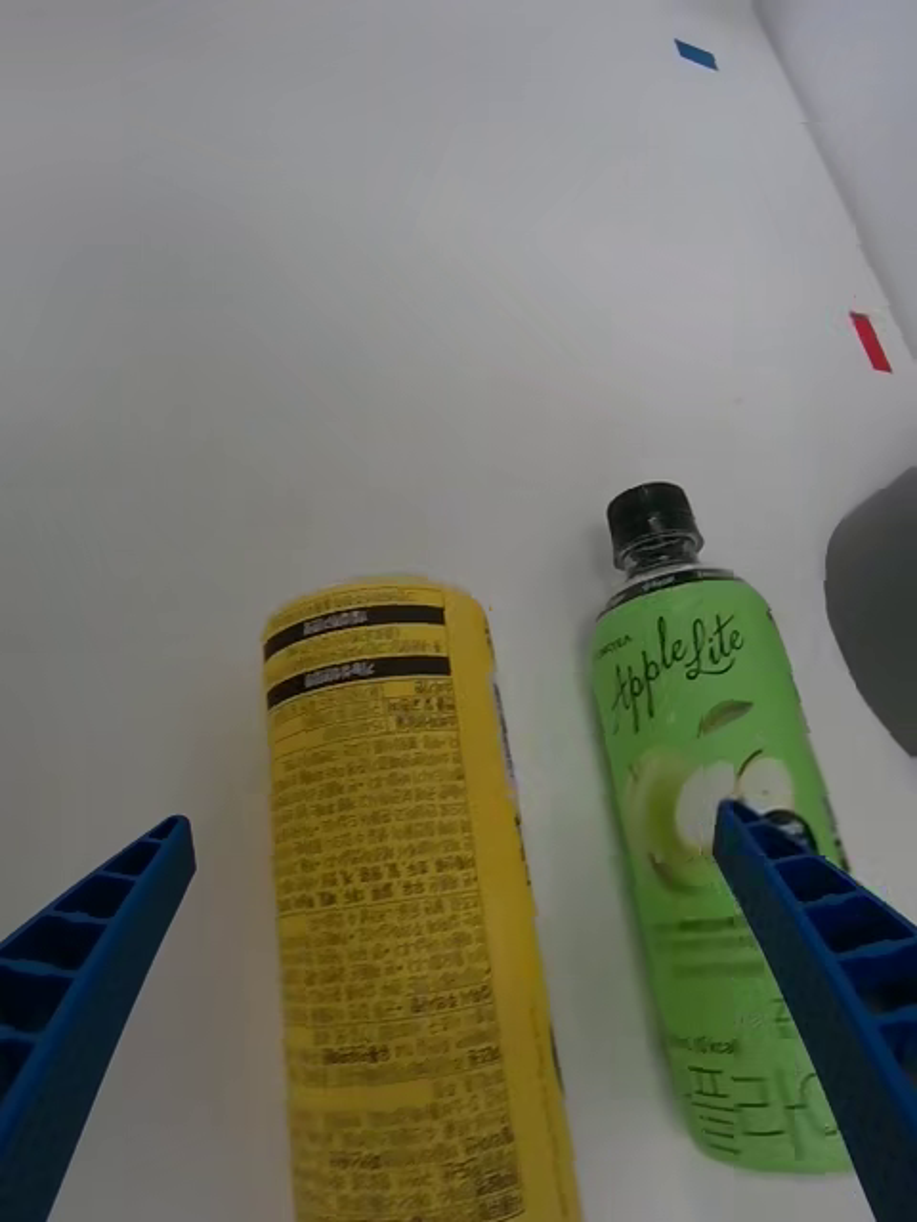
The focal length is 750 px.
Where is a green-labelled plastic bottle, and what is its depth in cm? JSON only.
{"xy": [715, 764], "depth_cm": 21.6}
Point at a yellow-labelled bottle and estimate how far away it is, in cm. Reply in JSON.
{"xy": [392, 860], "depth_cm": 16.2}
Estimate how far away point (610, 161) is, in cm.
43.0
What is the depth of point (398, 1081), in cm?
14.8
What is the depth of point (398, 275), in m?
0.322
